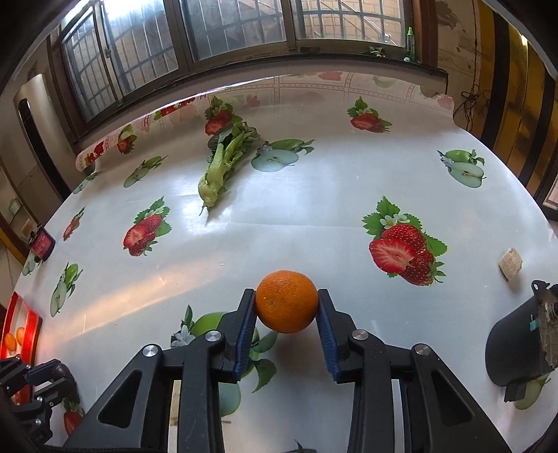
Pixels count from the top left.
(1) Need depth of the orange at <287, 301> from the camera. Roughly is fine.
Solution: 10 cm
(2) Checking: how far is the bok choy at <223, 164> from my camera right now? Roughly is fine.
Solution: 23 cm
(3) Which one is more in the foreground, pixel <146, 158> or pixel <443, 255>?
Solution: pixel <443, 255>
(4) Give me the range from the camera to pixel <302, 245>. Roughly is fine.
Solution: 17 cm
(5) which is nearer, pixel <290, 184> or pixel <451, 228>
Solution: pixel <451, 228>
